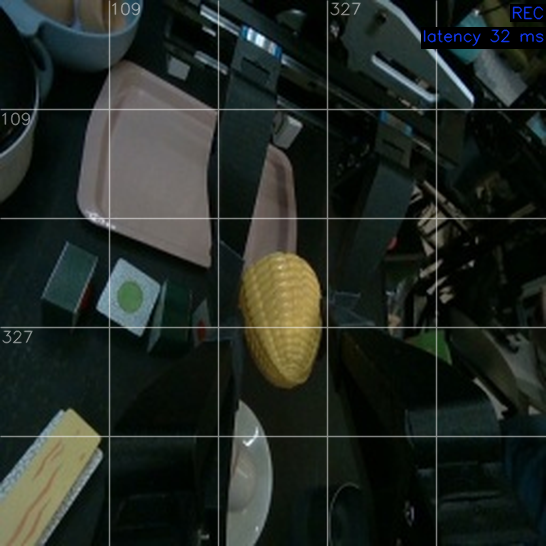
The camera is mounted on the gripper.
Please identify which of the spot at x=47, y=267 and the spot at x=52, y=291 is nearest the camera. spot at x=52, y=291
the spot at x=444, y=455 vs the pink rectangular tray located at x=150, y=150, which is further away pink rectangular tray located at x=150, y=150
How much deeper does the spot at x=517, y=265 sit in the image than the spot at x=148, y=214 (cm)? 188.4
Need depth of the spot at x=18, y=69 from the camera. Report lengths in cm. 21.9
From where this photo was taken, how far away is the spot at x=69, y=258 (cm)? 22.5
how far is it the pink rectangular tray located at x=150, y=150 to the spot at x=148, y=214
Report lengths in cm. 5.4
